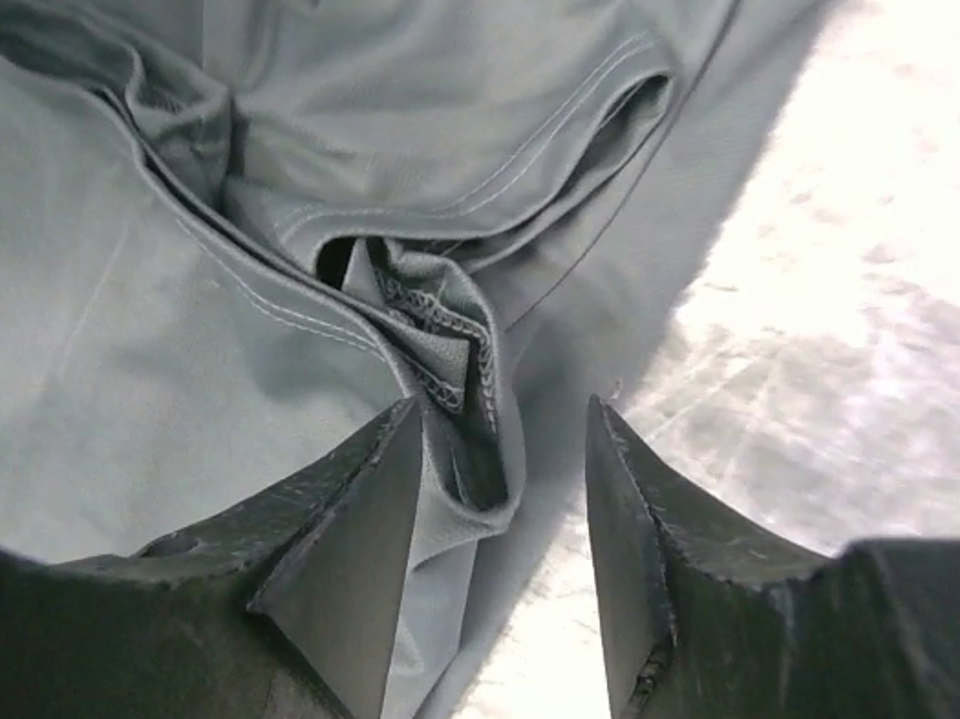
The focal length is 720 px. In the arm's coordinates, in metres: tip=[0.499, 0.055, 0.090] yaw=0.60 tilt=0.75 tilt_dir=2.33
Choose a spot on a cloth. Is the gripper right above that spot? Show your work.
Cloth: at (286, 163)
Going straight down, the gripper lands at: (544, 360)
Offset right in the picture ≈ -0.074 m
Offset up in the picture ≈ 0.058 m
Picture right, in the arm's axes = (cos(yaw), sin(yaw)) = (cos(0.60), sin(0.60)) = (0.825, 0.565)
Picture up, in the arm's axes = (-sin(yaw), cos(yaw)) = (-0.565, 0.825)
Move = offset right · picture right + offset up · picture up = -0.074 · (0.825, 0.565) + 0.058 · (-0.565, 0.825) = (-0.094, 0.006) m
Goal = tip + move = (0.499, 0.055) + (-0.094, 0.006) = (0.405, 0.061) m
Distance to move = √((-0.094)² + 0.006²) = 0.094 m
Lined up (within 0.02 m)? 0.094 ≥ 0.02, so no
